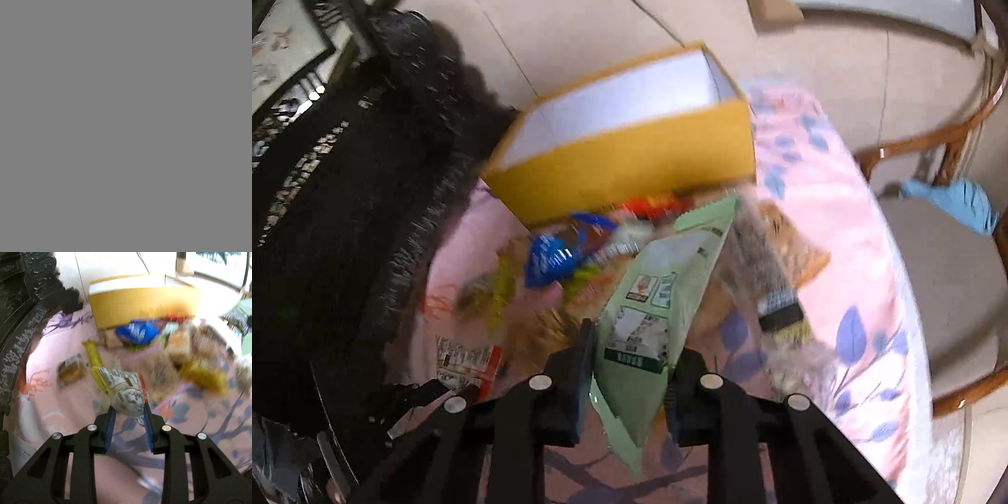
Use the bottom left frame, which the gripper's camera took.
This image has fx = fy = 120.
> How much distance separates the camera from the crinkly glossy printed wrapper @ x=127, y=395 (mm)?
Roughly 100 mm.
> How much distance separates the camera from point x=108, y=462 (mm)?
Roughly 150 mm.
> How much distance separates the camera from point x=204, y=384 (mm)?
Roughly 196 mm.
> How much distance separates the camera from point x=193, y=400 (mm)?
Roughly 191 mm.
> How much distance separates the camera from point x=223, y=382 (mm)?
Roughly 171 mm.
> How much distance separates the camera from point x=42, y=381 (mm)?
Roughly 239 mm.
